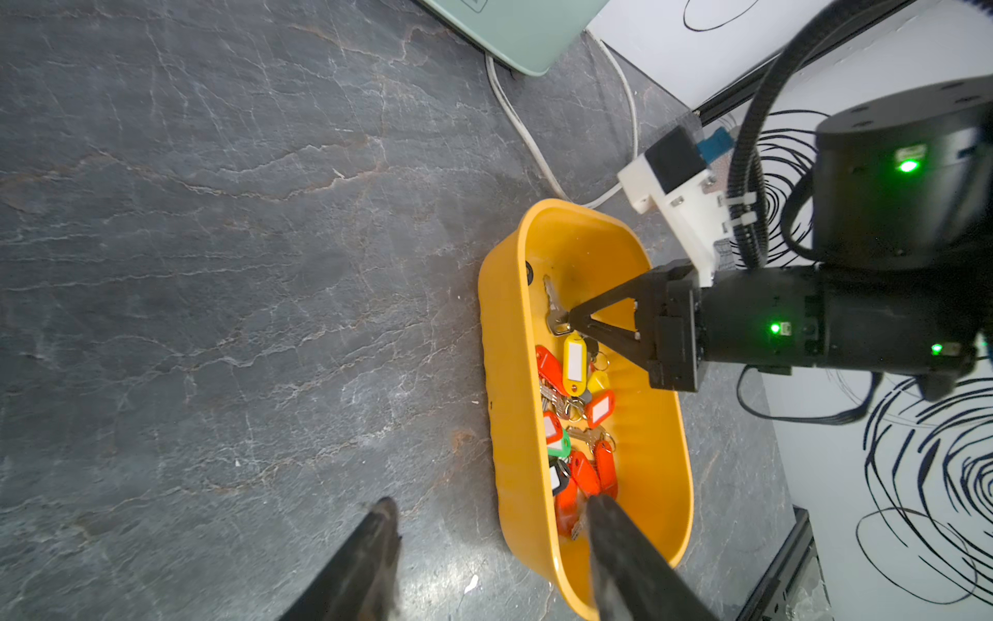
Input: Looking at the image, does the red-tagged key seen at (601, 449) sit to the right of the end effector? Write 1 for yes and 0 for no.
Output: 1
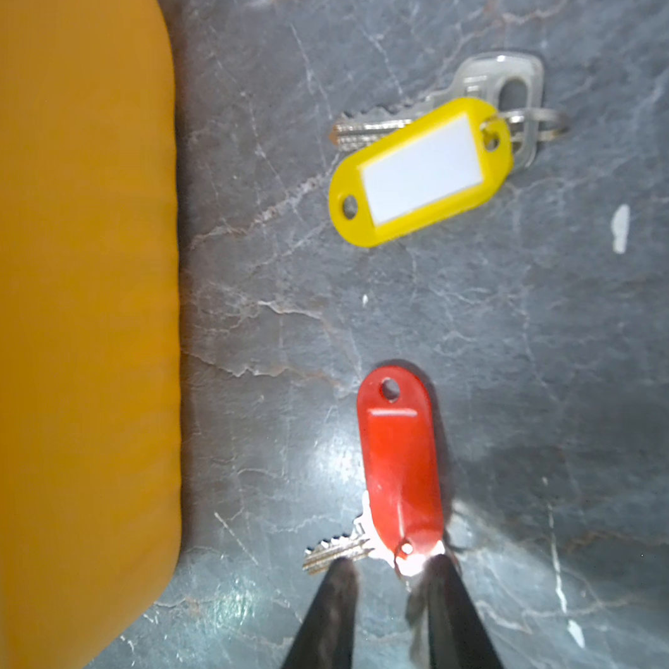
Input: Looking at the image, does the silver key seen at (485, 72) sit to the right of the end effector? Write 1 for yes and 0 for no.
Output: 1
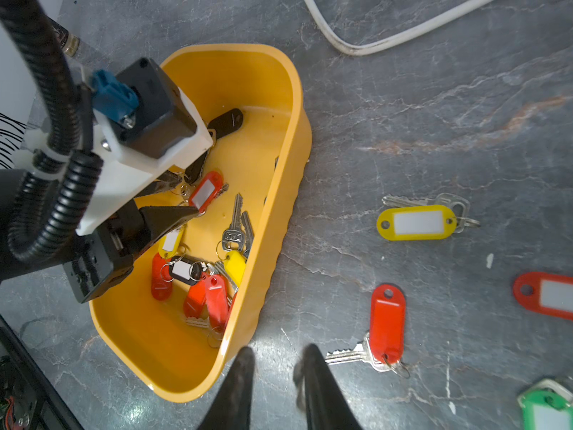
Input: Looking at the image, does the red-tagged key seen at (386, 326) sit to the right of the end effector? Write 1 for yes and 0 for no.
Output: 1
